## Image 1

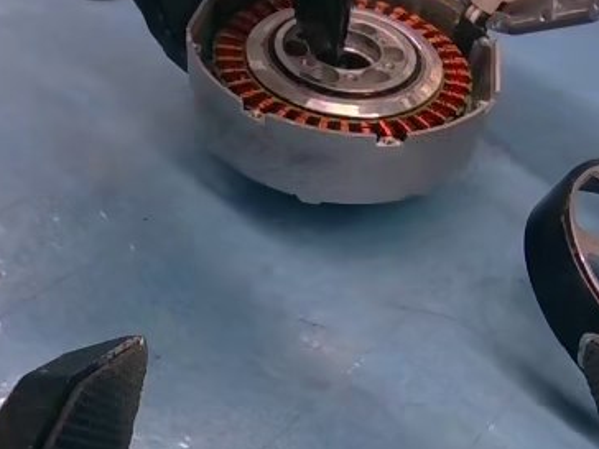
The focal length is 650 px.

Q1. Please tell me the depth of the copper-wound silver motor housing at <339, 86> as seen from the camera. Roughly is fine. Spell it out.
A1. two hundred millimetres

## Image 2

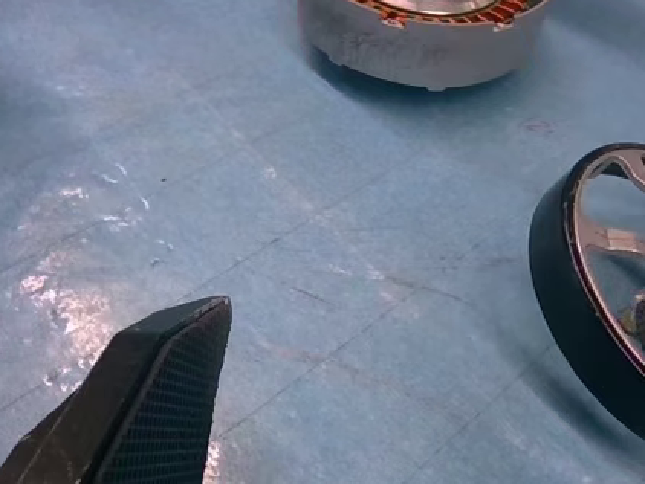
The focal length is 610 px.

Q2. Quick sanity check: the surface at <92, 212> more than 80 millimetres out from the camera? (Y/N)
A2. Y

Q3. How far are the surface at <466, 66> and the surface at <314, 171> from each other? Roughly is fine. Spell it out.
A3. sixty-five millimetres

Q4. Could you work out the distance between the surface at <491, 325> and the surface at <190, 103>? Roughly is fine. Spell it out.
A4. one hundred twenty-six millimetres

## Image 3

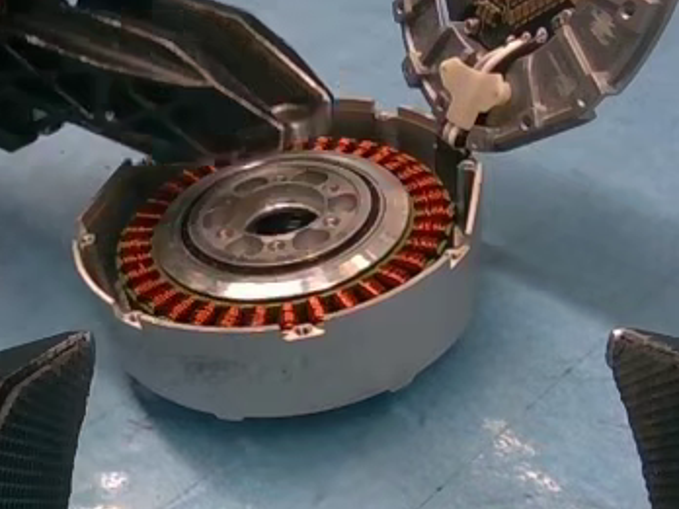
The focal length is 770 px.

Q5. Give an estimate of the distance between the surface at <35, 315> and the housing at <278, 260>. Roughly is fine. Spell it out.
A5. eighty-two millimetres

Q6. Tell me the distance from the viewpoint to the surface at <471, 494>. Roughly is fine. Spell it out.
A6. one hundred fifty-two millimetres

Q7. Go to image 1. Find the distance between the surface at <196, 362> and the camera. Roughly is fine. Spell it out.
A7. one hundred sixty-eight millimetres

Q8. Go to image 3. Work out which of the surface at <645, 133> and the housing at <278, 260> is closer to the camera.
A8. the housing at <278, 260>

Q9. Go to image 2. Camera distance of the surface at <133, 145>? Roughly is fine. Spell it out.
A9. one hundred ninety-eight millimetres

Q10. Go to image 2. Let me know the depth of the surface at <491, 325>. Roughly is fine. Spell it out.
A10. one hundred sixty-six millimetres

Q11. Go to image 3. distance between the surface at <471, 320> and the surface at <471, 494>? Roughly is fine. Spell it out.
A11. forty-nine millimetres

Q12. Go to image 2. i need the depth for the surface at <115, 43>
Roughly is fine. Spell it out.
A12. two hundred twenty-seven millimetres

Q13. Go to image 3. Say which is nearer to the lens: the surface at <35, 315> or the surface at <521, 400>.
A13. the surface at <521, 400>

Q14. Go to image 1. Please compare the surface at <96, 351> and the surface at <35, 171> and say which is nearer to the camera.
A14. the surface at <96, 351>

